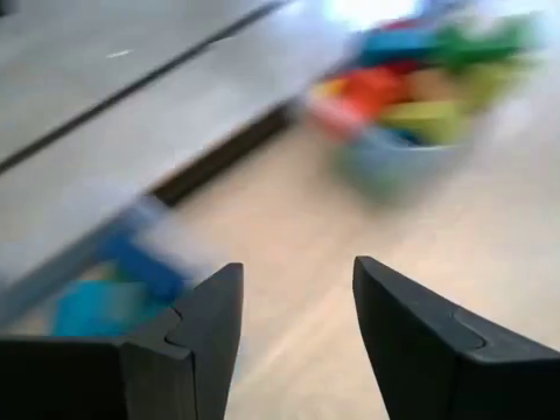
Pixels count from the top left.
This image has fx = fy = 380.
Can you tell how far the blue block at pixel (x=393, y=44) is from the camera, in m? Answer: 0.308
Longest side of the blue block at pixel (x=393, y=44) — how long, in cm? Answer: 6.3
